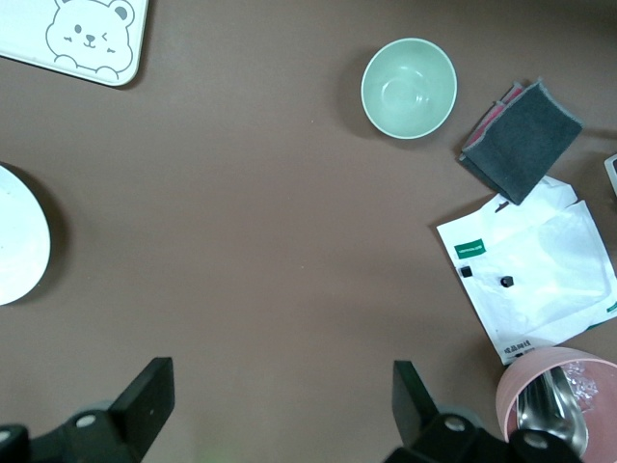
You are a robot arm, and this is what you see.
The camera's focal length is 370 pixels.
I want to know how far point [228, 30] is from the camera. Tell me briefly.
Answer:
Roughly 49.9cm from the viewpoint.
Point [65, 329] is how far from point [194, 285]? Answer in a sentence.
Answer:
It's about 22.5cm.
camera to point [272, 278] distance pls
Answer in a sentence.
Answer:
Its depth is about 57.3cm.
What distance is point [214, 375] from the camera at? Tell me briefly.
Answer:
Roughly 60.8cm from the viewpoint.
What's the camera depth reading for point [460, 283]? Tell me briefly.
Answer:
About 57.5cm.
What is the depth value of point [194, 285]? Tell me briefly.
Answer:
Roughly 57.6cm from the viewpoint.
